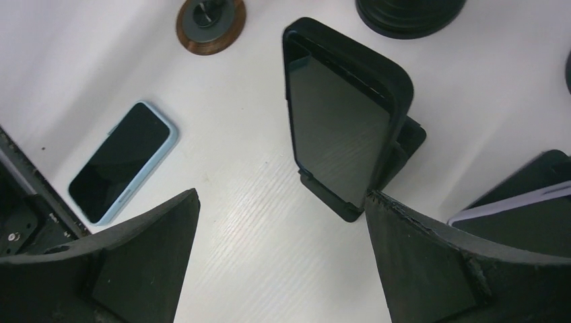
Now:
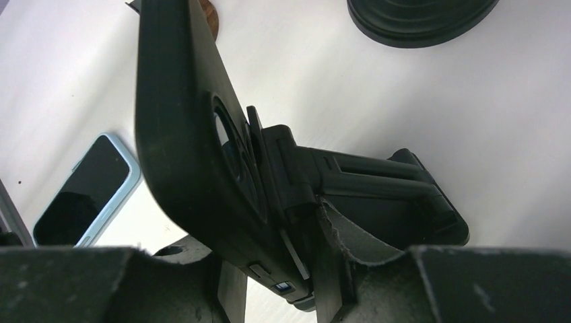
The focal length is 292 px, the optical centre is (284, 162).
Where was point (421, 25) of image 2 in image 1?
[413, 22]
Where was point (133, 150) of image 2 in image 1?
[169, 116]
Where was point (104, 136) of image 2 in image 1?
[141, 103]
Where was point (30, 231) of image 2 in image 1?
[62, 191]
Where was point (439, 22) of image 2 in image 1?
[425, 21]
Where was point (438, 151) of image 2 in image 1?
[424, 112]
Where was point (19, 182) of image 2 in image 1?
[43, 148]
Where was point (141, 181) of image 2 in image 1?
[178, 141]
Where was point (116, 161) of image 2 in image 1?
[155, 125]
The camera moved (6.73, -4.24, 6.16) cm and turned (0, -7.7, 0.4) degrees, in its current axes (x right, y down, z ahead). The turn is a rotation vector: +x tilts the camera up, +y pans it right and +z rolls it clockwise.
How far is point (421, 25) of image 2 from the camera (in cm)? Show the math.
Match in image 1: (413, 22)
Lens distortion: small
Corrected for the turn = (413, 22) rotated by (0, 7.7, -0.4) degrees = (462, 11)
Disparity in x = 462 - 421 = 41 px
Pixels from centre = 462 - 284 = 178 px
Depth = (focal length * move right - pixels from centre * move ahead) / disparity = (292 * 6.73 - 178 * 6.16) / 41 = (1965.16 - 1096.48) / 41 = 868.68 / 41 = 21.2 cm
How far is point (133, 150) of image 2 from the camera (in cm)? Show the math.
Match in image 1: (169, 116)
Lens distortion: small
Corrected for the turn = (169, 116) rotated by (0, 7.7, -0.4) degrees = (212, 119)
Disparity in x = 212 - 133 = 79 px
Pixels from centre = 212 - 284 = -72 px
Depth = (focal length * move right - pixels from centre * move ahead) / disparity = (292 * 6.73 - (-72) * 6.16) / 79 = (1965.16 - (-443.52)) / 79 = 2408.68 / 79 = 30.5 cm
